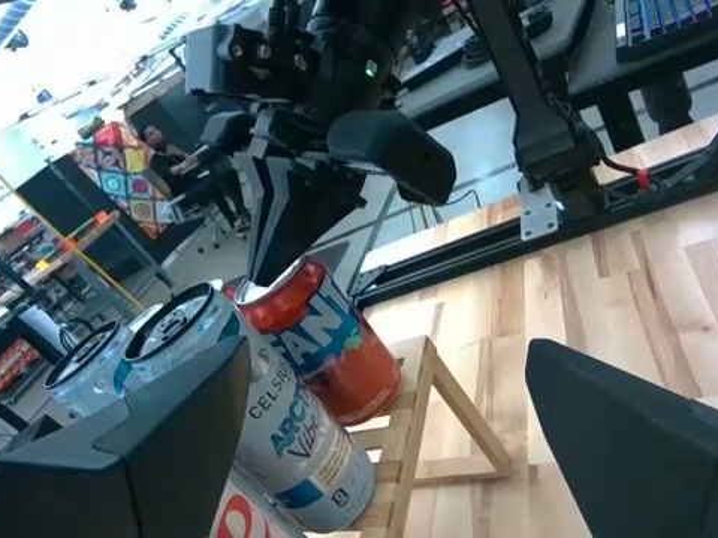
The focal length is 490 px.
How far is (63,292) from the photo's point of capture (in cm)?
372.8

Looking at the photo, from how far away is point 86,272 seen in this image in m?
3.757

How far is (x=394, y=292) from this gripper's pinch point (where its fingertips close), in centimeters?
66.8

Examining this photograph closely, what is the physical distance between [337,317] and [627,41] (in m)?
0.777

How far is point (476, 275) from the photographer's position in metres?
0.701

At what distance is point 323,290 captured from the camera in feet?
0.961

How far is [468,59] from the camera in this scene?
1.044m

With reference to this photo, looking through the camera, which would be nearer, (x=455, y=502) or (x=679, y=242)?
(x=455, y=502)

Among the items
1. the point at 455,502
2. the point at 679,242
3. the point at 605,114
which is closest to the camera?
the point at 455,502

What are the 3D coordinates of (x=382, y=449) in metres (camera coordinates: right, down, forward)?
(0.015, 0.115, 0.308)

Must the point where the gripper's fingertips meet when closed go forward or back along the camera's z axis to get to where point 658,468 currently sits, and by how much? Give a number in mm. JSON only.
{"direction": "back", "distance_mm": 41}

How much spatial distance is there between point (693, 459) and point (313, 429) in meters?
0.211

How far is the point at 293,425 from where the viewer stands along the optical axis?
24.4 centimetres

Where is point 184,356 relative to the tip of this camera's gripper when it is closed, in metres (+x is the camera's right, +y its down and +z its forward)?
(-0.085, 0.019, 0.104)

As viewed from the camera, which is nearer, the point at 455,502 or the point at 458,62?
the point at 455,502

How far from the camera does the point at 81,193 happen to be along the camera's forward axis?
4.439 meters

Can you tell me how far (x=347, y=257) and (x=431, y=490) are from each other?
103.72 inches

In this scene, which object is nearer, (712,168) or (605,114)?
(712,168)

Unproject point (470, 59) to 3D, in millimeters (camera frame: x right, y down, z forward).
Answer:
(236, -448, 1038)

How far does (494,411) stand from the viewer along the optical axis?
496 millimetres

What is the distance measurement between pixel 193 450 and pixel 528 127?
1.903 ft

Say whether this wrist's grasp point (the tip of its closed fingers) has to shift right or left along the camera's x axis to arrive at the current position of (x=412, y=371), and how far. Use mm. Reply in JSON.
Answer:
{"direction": "right", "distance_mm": 31}

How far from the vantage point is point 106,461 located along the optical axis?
0.055 metres

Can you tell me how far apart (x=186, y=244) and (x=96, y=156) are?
1.198 meters

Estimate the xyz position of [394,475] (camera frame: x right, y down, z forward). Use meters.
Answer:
(0.021, 0.123, 0.287)

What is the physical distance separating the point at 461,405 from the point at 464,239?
40.8 cm

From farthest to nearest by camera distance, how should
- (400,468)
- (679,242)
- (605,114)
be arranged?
(605,114), (679,242), (400,468)
